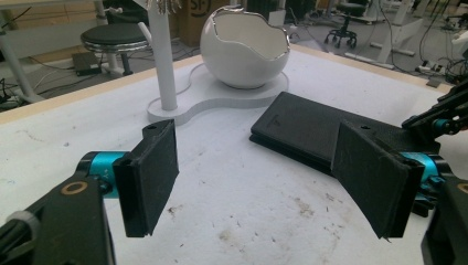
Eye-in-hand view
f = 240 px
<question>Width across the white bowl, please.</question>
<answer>approximately 122 mm</answer>
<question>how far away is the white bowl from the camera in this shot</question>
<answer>approximately 304 mm</answer>
